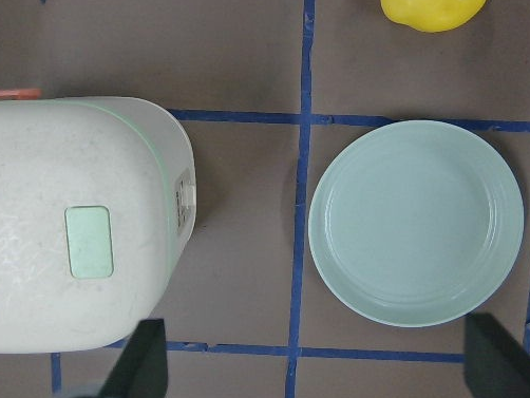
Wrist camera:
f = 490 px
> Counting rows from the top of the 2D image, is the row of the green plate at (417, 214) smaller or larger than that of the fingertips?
Smaller.
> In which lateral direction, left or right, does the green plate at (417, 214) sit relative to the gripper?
Right.
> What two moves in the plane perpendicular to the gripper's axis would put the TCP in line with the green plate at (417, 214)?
12.5 centimetres right, 3.5 centimetres down.
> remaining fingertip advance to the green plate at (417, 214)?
31.4 centimetres.
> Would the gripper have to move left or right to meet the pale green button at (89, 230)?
Left.
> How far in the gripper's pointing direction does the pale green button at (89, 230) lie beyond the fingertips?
13.7 centimetres.
